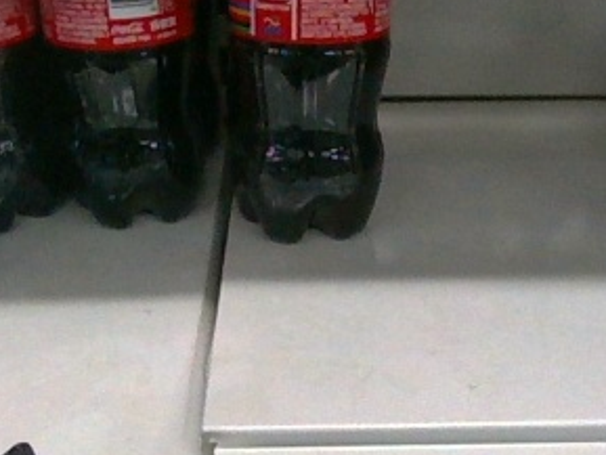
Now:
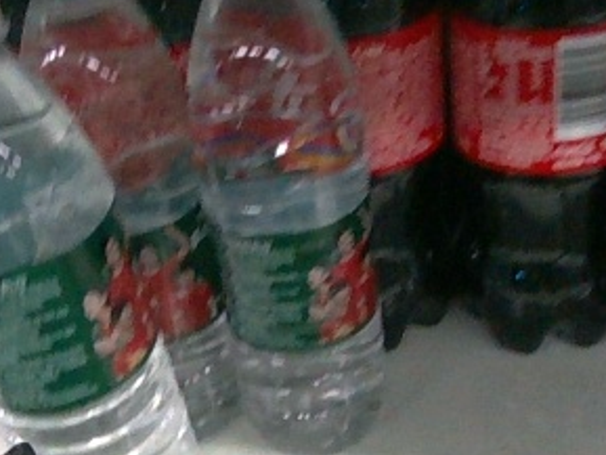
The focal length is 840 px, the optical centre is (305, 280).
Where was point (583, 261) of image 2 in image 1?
[156, 138]
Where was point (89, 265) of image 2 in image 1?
out of view
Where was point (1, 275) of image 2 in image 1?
out of view
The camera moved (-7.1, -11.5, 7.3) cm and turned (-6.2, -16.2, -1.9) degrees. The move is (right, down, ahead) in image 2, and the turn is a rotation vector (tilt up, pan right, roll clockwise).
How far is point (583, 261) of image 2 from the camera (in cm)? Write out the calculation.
Same point in image 1: (156, 138)
Lens distortion: small
With the camera's turn undone = (156, 138) rotated by (6.2, 16.2, 1.9) degrees = (401, 43)
Parallax in y = 43 − 261 = -218 px
Pixels from centre = 43 − 280 = -237 px
Depth = (focal length × move down − pixels from centre × move ahead) ÷ parallax = (840 × (-11.5) − (-237) × 7.3) ÷ (-218) = (-9660 − (-1730.1)) ÷ (-218) = -7929.9 ÷ (-218) = 36.4 cm
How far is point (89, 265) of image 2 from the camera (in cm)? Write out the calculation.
Same point in image 1: out of view, so can't triangulate
Depth ≈ 24.3 cm
